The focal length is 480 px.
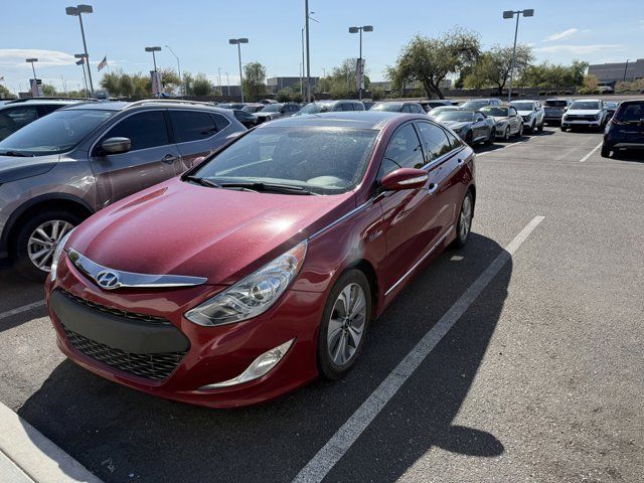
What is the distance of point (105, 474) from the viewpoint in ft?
7.57

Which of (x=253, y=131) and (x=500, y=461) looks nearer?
(x=500, y=461)

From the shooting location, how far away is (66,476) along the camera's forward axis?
7.43ft

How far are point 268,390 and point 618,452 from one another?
70.5 inches

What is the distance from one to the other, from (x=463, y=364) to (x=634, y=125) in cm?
1311

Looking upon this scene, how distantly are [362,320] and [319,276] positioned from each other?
670 millimetres

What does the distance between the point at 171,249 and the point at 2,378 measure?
1576 millimetres

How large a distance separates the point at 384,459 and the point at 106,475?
1350mm

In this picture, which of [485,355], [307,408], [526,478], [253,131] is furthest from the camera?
[253,131]

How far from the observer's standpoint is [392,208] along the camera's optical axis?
11.2 ft

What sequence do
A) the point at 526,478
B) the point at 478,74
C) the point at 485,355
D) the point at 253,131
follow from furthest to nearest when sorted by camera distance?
the point at 478,74, the point at 253,131, the point at 485,355, the point at 526,478

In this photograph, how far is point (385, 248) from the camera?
331cm

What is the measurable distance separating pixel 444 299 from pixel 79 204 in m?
3.68

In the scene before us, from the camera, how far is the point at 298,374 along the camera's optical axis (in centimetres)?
261

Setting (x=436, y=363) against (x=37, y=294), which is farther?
(x=37, y=294)

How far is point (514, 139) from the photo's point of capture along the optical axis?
2086cm

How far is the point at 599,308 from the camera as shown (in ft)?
13.4

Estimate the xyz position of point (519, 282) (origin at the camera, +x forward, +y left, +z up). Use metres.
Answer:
(4.64, -1.91, -0.39)

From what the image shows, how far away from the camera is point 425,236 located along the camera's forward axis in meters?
4.08

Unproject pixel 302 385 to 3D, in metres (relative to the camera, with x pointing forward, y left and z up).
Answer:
(2.68, 0.11, -0.81)

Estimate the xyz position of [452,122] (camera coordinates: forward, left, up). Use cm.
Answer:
(1611, -437, 400)

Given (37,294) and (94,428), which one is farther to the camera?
(37,294)

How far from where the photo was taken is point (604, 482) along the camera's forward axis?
2.22 metres
